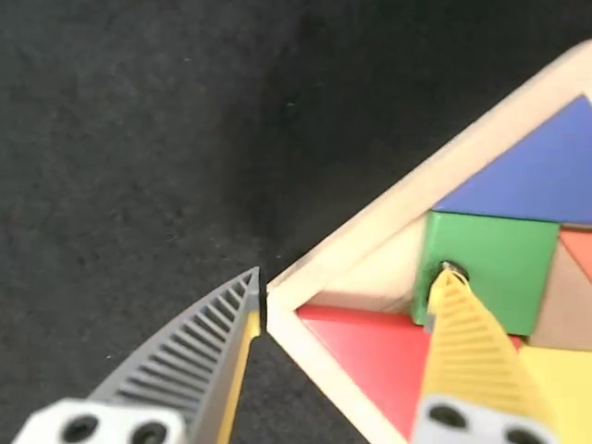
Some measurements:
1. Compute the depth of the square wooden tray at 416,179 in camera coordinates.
11cm
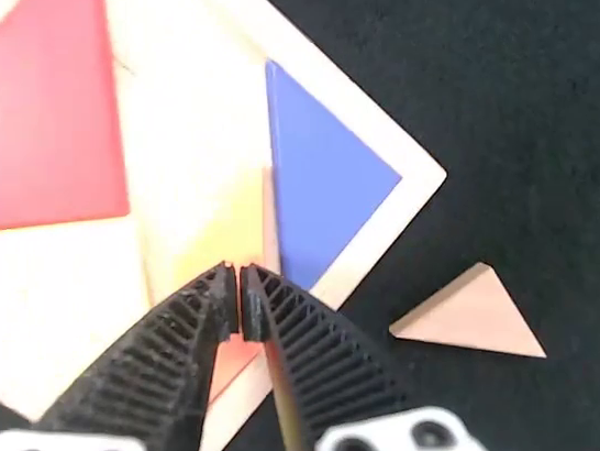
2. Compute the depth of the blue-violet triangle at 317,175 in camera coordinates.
14cm
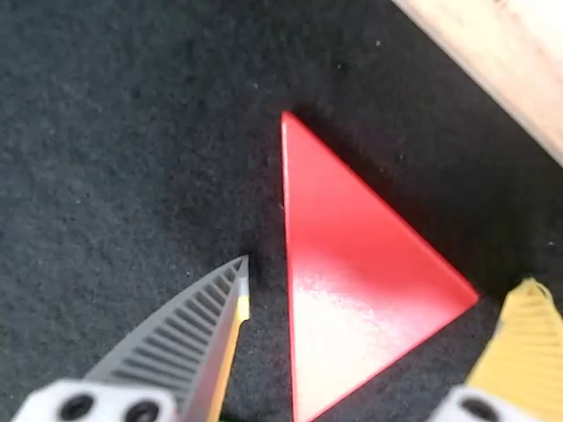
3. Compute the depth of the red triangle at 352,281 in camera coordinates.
11cm
